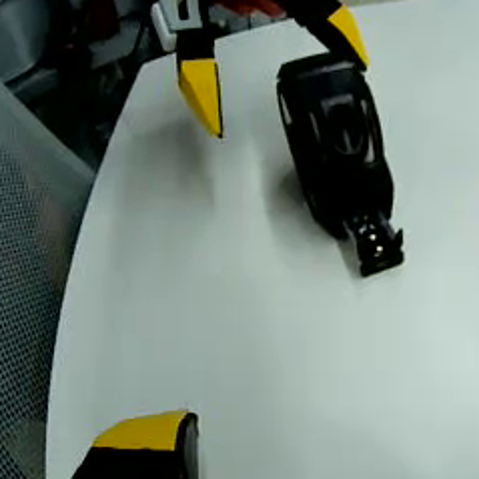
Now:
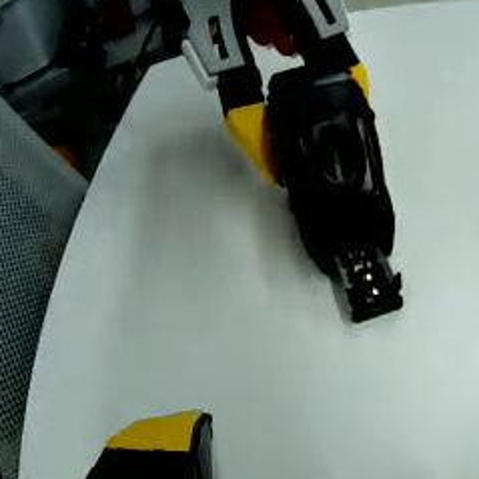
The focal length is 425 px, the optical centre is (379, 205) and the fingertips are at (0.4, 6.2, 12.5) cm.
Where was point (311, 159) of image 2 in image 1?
[321, 133]
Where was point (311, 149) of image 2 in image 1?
[322, 124]
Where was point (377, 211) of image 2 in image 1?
[378, 181]
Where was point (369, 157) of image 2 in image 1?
[372, 132]
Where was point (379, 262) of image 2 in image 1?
[381, 224]
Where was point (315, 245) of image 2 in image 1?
[322, 212]
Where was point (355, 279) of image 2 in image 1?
[361, 238]
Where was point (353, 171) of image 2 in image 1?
[358, 144]
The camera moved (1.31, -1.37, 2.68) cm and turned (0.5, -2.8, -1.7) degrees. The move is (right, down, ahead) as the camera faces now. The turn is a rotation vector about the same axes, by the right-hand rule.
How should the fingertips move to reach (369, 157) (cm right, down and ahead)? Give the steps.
Match in image 1: (372, 132)
Lens distortion: small
Without the rotation = (372, 132) rotated by (-0.5, 2.8, 1.7) degrees = (395, 136)
Shift in x = 395 − 369 = 26 px
Pixels from centre = 395 − 379 = 16 px
Depth = (focal length × move right − pixels from centre × move ahead) ÷ shift = (425 × 1.31 − 16 × 2.68) ÷ 26 = (556.75 − 42.88) ÷ 26 = 513.87 ÷ 26 = 19.8 cm
Right of the camera = (x − centre x) × depth ÷ focal length = (369 − 379) × 19.8 ÷ 425 = -0.5 cm
Down from the camera = (y − centre y) × depth ÷ focal length = (157 − 205) × 19.8 ÷ 425 = -2.2 cm
From the fingertips = (right, down, depth) − fingertips = (-0.5, -2.2, 19.8) − (0.4, 6.2, 12.5) = (-0.9, -8.4, 7.3) cm
Between the fingers? no
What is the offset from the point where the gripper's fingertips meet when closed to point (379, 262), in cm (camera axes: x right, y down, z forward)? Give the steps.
Match in image 1: (381, 224)
Lens distortion: small
Without the rotation = (381, 224) rotated by (-0.5, 2.8, 1.7) degrees = (401, 228)
Shift in y = 228 − 262 = -34 px
Pixels from centre = 228 − 205 = 23 px
Depth = (focal length × move down − pixels from centre × move ahead) ÷ shift = (425 × (-1.37) − 23 × 2.68) ÷ (-34) = (-582.25 − 61.64) ÷ (-34) = -643.89 ÷ (-34) = 18.9 cm
Right of the camera = (x − centre x) × depth ÷ focal length = (379 − 379) × 18.9 ÷ 425 = 0.0 cm
Down from the camera = (y − centre y) × depth ÷ focal length = (262 − 205) × 18.9 ÷ 425 = 2.5 cm
From the fingertips = (right, down, depth) − fingertips = (0.0, 2.5, 18.9) − (0.4, 6.2, 12.5) = (-0.4, -3.7, 6.4) cm
Between the fingers? no
